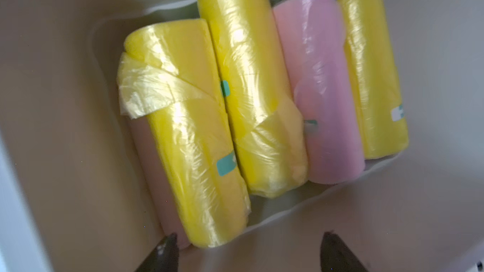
### The yellow roll near (267,124) closer than 5 cm to the fingertips?
Options: Yes | No
No

### gripper has to go left to reach the pink roll near (309,21)?
Options: Yes | No
No

### Sideways, where's the storage box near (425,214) compared to the fingertips?
Options: left 12.8 cm | right 12.8 cm
right 12.8 cm

### Measured only along the gripper's pointing direction, how far away from the fingertips is the pink roll near (309,21)?
Options: 11.2 cm | 22.6 cm
11.2 cm

### Report the distance the storage box lies ahead of the fingertips along the gripper's heading.
Options: 3.4 cm | 12.8 cm | 6.6 cm | 1.7 cm
6.6 cm

